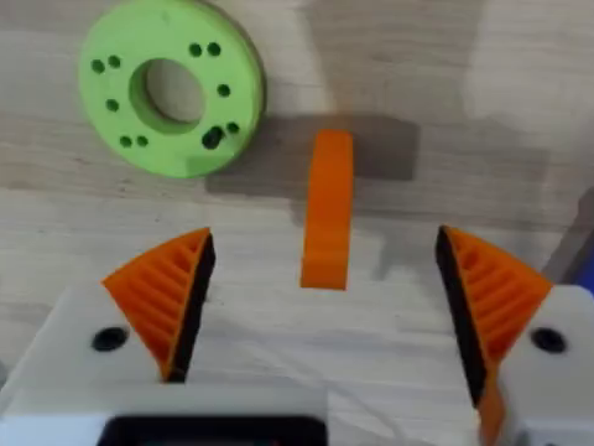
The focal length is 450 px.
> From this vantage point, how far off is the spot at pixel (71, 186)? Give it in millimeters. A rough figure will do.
278
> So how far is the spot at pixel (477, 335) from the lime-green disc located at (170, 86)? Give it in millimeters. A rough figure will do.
196
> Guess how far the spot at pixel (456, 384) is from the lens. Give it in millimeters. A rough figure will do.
338
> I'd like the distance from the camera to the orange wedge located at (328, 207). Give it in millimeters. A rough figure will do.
195
